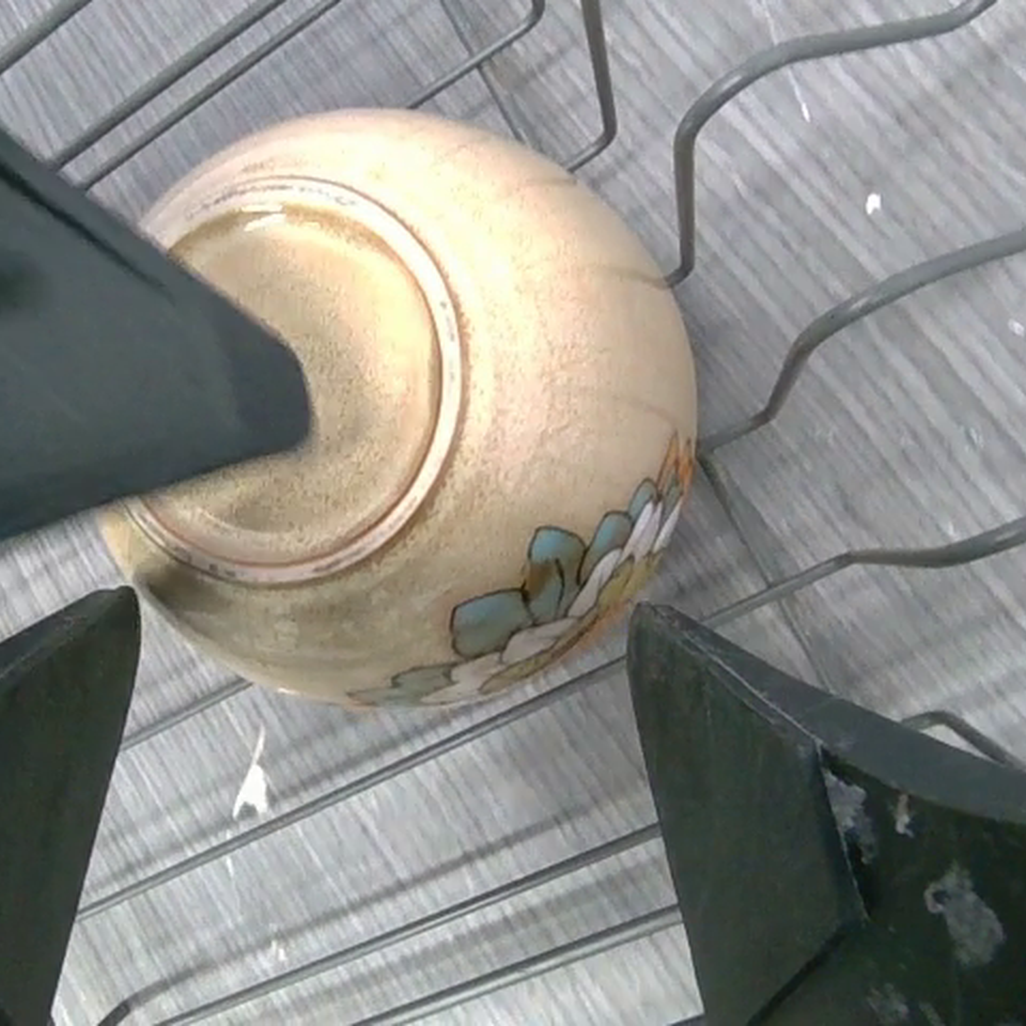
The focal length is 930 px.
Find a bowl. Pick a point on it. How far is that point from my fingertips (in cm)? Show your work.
Where the fingertips would meet: pixel (375, 620), depth ≈ 14.9 cm
Bowl: pixel (392, 565), depth ≈ 12.8 cm
Ahead = object depth − fingertip depth = 12.8 − 14.9 = -2.1 cm
Right of the fingertips ≈ 0.3 cm
Down from the fingertips ≈ -1.0 cm
Straight-line distance = √(ahead² + right² + down²) = √((-2.1)² + 0.3² + (-1.0)²) = 2.3 cm
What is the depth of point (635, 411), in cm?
13.5
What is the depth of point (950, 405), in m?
0.181
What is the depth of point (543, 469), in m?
0.128
